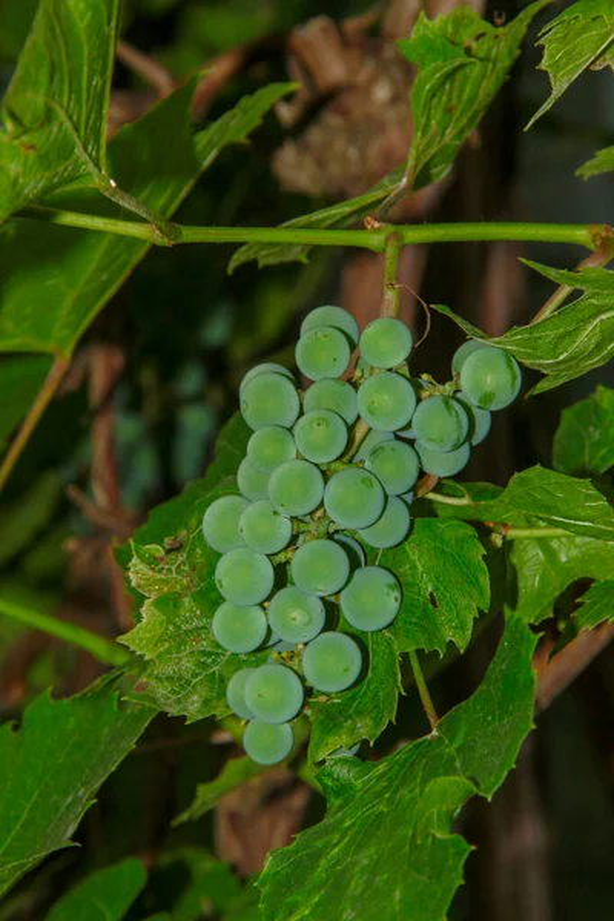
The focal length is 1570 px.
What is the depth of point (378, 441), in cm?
35.5
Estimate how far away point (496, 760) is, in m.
0.335
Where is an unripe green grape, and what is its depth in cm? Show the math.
Pixel: (490, 378)
Edges: (490, 346), (491, 409)
Size in pixels = √((491 − 490)² + (409 − 346)²) = 63 px
Actual size ≈ 1.4 cm
Distance from the camera = focal length × actual size / size in pixels = 1570 × 1.4 / 63 = 34.9 cm
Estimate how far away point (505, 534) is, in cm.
39.7
